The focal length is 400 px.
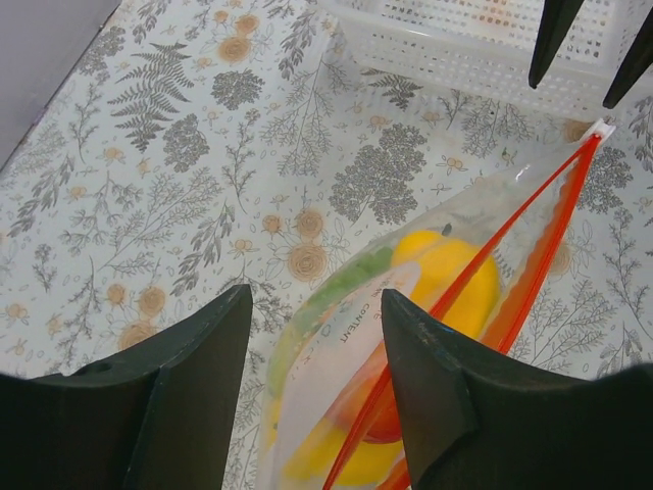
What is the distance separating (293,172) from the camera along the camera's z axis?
433 mm

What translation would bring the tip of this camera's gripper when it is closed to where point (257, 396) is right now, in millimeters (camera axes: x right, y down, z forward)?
(-54, 118, 217)

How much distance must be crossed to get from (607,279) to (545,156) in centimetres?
13.8

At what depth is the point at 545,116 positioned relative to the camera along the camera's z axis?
17.28 inches

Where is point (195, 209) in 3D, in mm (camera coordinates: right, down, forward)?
(-131, -42, 427)

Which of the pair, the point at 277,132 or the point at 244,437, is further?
the point at 277,132

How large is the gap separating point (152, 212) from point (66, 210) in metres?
0.099

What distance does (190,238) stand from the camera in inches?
16.44

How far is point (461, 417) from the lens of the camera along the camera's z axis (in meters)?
0.066

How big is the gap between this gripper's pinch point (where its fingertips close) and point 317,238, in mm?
261

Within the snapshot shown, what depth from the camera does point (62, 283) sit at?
1.351 feet

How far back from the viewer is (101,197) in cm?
43.9

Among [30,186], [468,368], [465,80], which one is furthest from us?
[30,186]

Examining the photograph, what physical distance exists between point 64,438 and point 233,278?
0.359 meters

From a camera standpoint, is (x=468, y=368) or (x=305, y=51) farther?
(x=305, y=51)

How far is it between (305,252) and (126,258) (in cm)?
18.8

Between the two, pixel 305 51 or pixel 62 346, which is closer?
pixel 62 346

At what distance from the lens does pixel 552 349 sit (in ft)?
1.188

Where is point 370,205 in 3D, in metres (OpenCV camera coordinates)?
(0.054, -0.045, 0.416)

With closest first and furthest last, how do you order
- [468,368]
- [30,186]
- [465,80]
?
[468,368] → [465,80] → [30,186]

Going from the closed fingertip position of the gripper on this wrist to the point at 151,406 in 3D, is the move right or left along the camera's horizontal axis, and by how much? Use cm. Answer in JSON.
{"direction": "left", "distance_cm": 2.5}

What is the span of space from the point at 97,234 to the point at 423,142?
366mm

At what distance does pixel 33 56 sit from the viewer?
468 mm

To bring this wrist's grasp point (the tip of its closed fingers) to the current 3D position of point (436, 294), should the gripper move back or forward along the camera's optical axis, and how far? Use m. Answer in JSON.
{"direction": "forward", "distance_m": 0.082}

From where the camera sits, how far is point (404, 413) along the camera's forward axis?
109 millimetres

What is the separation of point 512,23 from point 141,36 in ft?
1.515

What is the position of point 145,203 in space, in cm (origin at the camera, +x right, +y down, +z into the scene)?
(-18.8, -4.9, 43.3)
